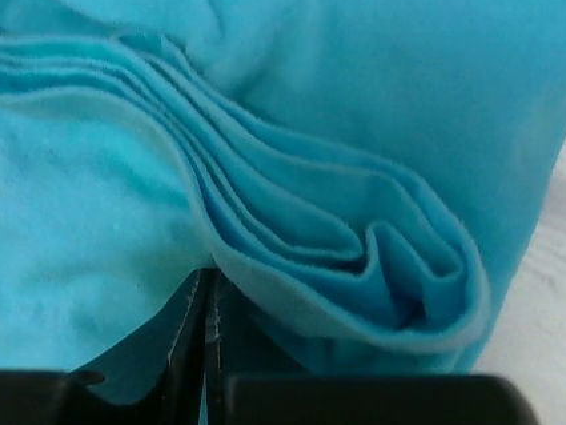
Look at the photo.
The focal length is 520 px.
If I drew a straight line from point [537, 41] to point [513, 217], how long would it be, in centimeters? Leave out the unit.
3.9
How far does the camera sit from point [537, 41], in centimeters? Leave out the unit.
12.0
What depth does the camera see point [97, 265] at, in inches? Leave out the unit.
5.9
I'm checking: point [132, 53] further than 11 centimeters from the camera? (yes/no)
Yes.
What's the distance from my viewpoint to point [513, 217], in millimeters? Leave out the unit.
125
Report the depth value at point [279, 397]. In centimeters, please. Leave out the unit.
3.4
